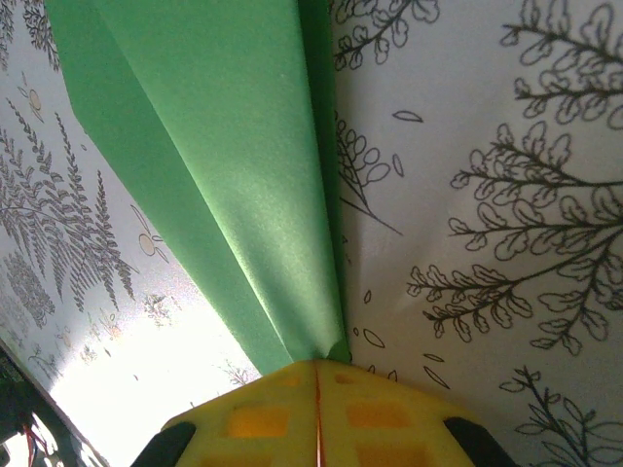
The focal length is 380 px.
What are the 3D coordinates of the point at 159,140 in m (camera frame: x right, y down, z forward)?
(-0.039, -0.023, 0.095)

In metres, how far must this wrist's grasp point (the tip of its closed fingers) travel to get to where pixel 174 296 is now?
0.058

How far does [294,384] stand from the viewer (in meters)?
0.077

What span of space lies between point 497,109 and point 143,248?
11.3cm

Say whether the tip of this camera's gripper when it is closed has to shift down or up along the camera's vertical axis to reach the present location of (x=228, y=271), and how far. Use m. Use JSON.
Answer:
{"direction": "up", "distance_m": 0.026}

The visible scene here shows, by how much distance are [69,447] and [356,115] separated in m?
0.382

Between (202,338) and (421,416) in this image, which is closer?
(421,416)

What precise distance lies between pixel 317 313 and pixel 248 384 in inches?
0.79

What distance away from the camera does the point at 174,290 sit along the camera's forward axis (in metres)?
0.123

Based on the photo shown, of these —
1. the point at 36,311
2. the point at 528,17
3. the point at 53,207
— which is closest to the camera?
the point at 528,17

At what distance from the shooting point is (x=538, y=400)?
0.063 meters

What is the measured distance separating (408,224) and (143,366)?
0.469 feet

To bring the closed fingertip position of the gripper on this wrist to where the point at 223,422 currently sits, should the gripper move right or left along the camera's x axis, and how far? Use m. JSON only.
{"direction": "left", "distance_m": 0.016}

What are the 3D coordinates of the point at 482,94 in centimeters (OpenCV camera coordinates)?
(2.4, -1.9, 5.3)

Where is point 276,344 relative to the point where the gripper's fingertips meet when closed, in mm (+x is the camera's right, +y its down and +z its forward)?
(-11, -7, 4)

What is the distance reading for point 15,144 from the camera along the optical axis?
16.6cm

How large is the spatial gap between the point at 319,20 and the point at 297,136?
0.063 feet

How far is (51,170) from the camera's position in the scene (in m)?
0.152

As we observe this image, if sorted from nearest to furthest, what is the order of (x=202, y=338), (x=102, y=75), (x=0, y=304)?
(x=102, y=75), (x=202, y=338), (x=0, y=304)

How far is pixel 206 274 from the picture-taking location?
105 mm

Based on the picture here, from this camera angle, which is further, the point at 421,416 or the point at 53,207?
the point at 53,207

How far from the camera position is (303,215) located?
2.87 inches

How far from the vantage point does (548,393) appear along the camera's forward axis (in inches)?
2.41

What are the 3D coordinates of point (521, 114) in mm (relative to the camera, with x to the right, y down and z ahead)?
(28, -16, 51)

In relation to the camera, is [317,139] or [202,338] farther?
[202,338]

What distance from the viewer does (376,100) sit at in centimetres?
6.2
